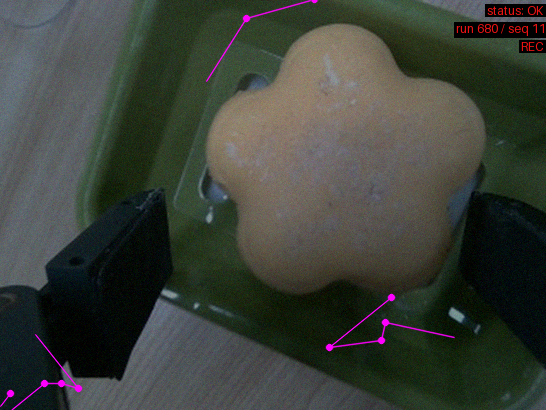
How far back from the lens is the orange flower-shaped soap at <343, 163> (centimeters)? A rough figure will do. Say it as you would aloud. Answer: seven centimetres
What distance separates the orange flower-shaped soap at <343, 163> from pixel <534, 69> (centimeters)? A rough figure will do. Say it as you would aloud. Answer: five centimetres
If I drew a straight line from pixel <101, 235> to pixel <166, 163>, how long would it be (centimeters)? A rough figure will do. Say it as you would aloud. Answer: five centimetres
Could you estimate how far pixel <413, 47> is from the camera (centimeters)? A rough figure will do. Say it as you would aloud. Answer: nine centimetres
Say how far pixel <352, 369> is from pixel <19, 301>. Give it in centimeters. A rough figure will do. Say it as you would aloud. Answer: eight centimetres
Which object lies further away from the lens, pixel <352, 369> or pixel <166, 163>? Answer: pixel <166, 163>
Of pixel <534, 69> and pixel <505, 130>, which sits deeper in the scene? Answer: pixel <505, 130>
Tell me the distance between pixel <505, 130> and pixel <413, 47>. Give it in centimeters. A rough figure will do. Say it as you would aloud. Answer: four centimetres
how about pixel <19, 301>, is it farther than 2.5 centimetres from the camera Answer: yes
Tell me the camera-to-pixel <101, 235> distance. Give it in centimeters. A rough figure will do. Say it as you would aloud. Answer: seven centimetres
